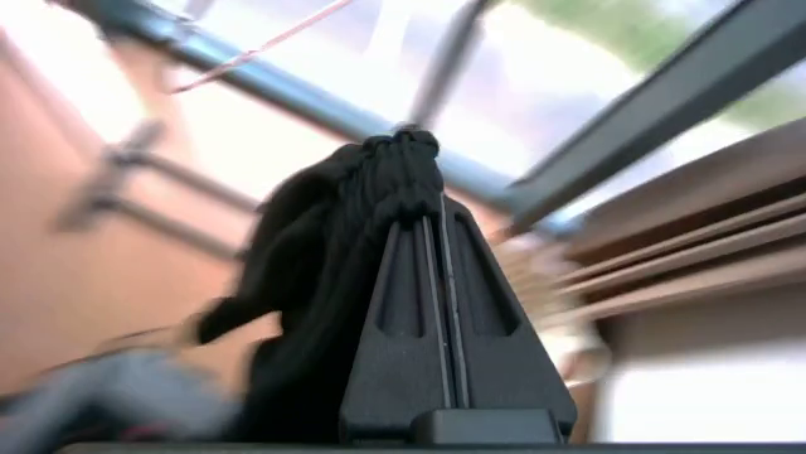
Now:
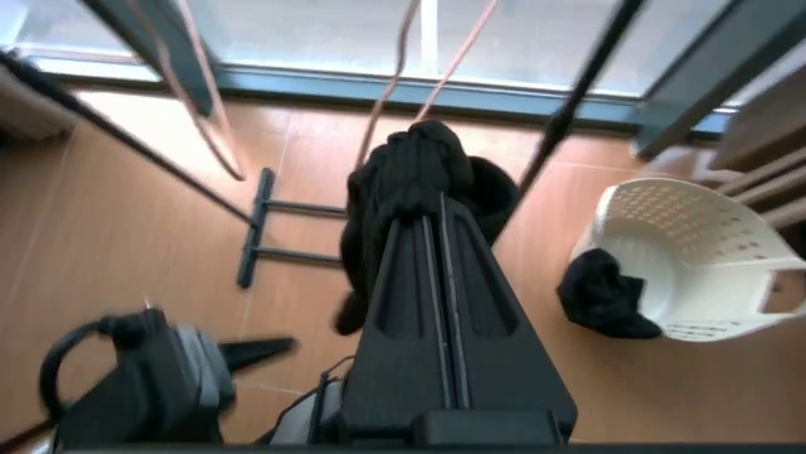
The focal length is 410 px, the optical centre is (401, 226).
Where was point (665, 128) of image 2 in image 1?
[531, 208]
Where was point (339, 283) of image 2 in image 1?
[189, 258]
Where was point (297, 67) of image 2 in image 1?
[226, 37]
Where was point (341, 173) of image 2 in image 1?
[233, 152]
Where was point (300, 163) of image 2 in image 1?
[193, 127]
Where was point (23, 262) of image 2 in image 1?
out of view
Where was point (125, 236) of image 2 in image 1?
out of view
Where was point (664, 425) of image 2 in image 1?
out of view
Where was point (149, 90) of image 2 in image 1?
out of view
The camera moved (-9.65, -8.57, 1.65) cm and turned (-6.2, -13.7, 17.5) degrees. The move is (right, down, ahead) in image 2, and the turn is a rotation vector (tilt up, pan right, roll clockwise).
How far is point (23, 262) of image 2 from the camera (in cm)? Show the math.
Match in image 1: out of view, so can't triangulate
Depth ≈ 144.0 cm
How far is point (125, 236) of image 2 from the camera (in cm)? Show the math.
Match in image 1: out of view, so can't triangulate
Depth ≈ 144.9 cm
